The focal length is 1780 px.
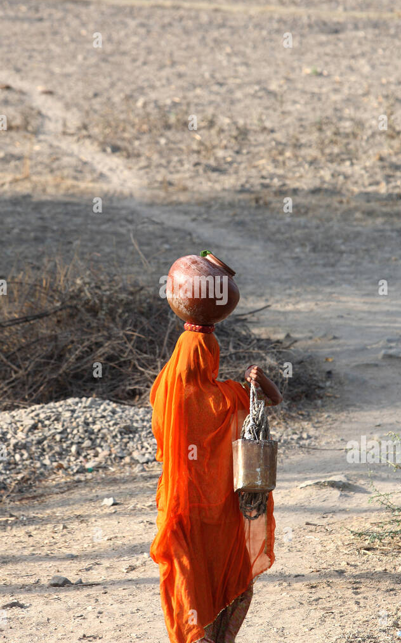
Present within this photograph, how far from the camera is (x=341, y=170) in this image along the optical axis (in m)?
22.0

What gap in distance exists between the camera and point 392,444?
10.3 meters

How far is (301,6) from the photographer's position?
114 ft

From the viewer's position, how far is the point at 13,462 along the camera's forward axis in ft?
33.3

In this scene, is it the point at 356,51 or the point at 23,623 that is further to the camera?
the point at 356,51

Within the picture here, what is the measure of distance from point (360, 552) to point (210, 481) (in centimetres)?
236

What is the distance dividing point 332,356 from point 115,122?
1218 cm

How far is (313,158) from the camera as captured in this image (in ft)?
74.1

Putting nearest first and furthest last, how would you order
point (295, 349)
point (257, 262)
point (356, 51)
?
point (295, 349) → point (257, 262) → point (356, 51)

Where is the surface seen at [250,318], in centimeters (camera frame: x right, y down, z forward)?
(40, -3, 1428)

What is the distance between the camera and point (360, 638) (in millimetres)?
6388

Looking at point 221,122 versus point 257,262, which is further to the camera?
point 221,122

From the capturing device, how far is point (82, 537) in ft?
28.5

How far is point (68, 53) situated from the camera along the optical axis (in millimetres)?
30076

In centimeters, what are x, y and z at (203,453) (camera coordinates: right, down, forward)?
(1, 41, 558)

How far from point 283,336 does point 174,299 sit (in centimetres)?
827

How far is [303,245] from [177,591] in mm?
12654

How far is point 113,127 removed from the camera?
24.3 meters

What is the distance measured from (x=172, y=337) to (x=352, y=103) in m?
14.3

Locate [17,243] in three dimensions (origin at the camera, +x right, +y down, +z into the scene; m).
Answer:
(-1.84, -0.78, 17.85)

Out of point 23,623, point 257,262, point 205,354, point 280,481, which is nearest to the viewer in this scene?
point 205,354

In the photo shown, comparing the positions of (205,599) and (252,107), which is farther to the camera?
(252,107)

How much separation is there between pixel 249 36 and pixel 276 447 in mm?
26396
